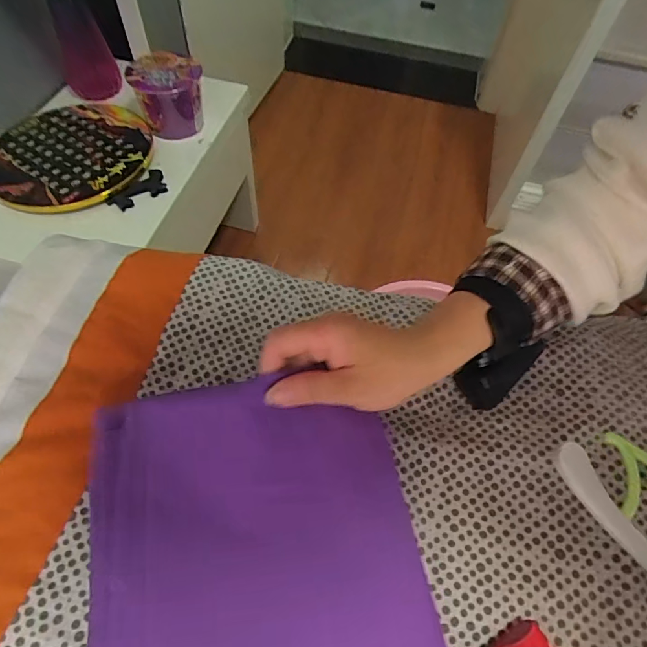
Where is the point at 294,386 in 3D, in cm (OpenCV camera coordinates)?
(-1.8, 3.8, 27.2)

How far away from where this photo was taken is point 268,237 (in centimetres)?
137.3

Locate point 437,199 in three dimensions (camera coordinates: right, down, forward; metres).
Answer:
(0.402, -0.439, 1.582)

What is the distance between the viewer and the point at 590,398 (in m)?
0.347

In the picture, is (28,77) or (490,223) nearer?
(28,77)

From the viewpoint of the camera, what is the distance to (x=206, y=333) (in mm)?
369

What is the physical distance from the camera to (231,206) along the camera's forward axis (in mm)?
1233

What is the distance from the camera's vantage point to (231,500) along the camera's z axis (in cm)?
25.5

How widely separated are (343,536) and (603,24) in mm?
1168

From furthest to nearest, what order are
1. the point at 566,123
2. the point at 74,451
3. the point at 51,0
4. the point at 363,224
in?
the point at 363,224, the point at 566,123, the point at 51,0, the point at 74,451

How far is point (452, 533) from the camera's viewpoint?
30.8 cm

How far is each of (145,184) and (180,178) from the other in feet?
0.195

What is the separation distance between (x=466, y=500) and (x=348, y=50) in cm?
189.2

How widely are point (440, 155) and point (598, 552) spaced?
150.8 cm

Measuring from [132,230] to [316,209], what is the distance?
733 mm

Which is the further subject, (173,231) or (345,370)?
(173,231)

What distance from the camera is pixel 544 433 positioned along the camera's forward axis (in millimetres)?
336

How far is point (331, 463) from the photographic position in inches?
10.33

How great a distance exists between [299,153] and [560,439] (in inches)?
50.06

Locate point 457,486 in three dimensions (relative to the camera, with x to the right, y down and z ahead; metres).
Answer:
(0.097, 0.118, 0.322)

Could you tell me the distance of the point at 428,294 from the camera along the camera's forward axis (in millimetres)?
1030

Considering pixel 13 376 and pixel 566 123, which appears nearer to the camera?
pixel 13 376

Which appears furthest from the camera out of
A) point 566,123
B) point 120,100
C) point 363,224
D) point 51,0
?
point 363,224
